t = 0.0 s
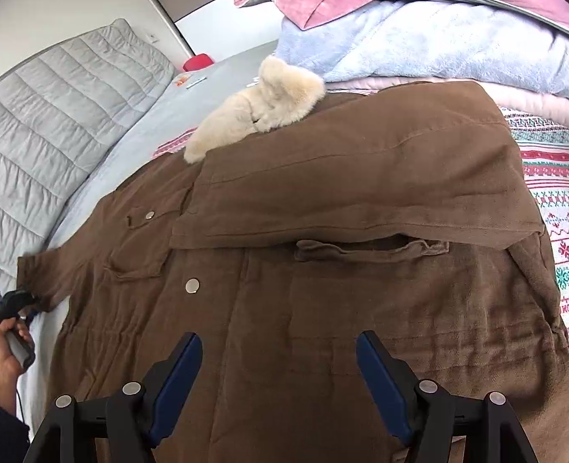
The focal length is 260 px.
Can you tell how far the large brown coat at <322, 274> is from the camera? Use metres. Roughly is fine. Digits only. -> 0.19
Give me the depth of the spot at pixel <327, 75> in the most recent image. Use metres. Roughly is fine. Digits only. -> 0.36
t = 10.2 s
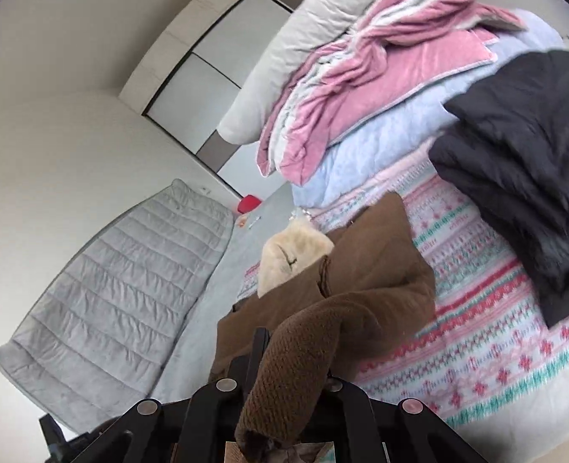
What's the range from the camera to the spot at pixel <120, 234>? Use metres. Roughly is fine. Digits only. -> 1.20
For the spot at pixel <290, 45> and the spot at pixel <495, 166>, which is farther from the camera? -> spot at pixel <290, 45>
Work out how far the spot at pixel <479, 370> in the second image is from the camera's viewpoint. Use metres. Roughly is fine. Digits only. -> 0.19
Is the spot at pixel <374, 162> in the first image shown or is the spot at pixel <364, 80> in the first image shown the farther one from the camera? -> spot at pixel <364, 80> in the first image shown
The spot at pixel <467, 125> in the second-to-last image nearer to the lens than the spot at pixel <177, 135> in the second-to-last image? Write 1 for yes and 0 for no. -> 1
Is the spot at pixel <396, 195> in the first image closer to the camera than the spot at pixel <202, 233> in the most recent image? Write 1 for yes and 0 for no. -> 1
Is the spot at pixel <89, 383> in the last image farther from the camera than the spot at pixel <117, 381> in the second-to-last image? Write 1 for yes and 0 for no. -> 1
